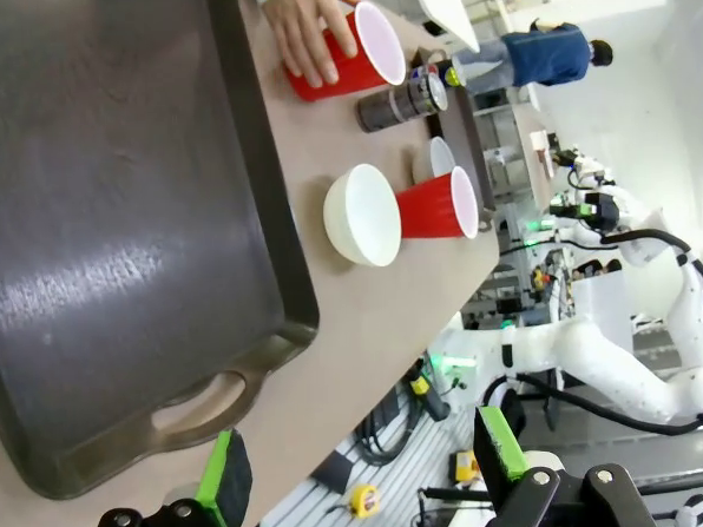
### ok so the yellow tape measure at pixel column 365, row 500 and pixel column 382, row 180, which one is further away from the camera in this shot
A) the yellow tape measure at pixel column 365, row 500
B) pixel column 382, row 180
A

